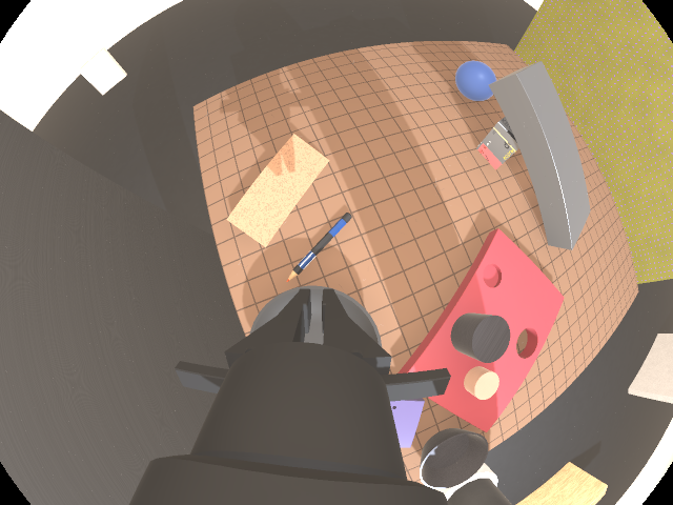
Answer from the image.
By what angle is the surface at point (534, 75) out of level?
Roughly 26°

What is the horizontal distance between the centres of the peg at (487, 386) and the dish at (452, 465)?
Roughly 103 millimetres

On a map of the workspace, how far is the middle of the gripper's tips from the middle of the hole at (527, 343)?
Roughly 244 millimetres

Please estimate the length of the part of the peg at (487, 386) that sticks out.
Roughly 24 millimetres

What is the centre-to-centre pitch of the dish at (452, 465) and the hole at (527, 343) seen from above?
Roughly 161 millimetres

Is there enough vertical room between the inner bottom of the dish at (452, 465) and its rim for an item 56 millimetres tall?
No

